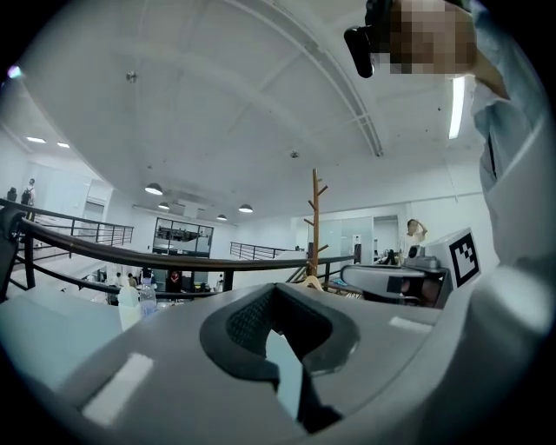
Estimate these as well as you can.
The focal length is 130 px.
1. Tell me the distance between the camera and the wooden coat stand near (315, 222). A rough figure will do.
roughly 3 feet
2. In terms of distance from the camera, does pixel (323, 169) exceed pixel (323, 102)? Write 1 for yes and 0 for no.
1
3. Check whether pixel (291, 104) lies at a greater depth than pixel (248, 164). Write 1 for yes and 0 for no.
0
